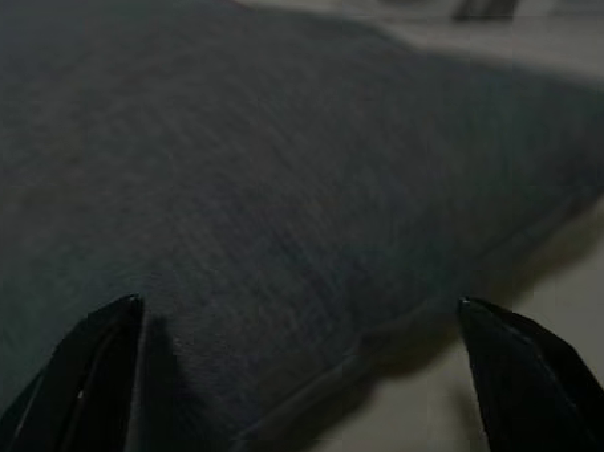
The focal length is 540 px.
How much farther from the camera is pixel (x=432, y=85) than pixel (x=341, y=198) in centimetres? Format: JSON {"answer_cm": 3.2}
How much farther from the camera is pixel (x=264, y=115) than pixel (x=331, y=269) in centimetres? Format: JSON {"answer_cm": 2.1}
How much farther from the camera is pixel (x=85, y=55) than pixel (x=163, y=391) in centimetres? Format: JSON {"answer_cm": 5.3}
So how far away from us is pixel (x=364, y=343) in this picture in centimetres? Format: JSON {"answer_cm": 12.6}
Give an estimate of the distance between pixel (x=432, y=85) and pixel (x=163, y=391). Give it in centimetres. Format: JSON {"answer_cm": 11.6}
